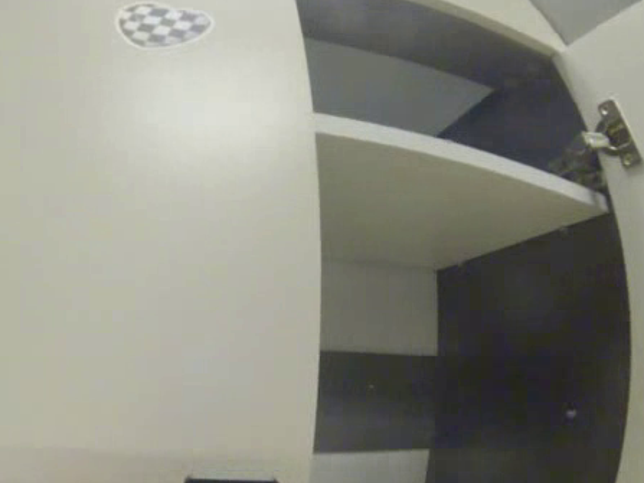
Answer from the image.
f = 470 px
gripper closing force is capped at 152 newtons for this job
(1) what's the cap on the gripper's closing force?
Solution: the closing force is capped at 152 newtons.
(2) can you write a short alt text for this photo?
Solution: a pale cupboard with one door open, showing a bare shelf and a dark interior.
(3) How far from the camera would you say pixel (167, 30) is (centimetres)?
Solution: 20.6
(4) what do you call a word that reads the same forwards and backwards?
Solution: it's called a palindrome.
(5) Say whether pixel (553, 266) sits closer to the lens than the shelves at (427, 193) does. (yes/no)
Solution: no
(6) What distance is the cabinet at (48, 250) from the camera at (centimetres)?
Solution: 15.1
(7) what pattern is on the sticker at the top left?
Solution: it has a grey and white checkered pattern.
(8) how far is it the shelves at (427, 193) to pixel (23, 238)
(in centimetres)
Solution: 23.4
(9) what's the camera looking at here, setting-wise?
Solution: a partly open white cupboard
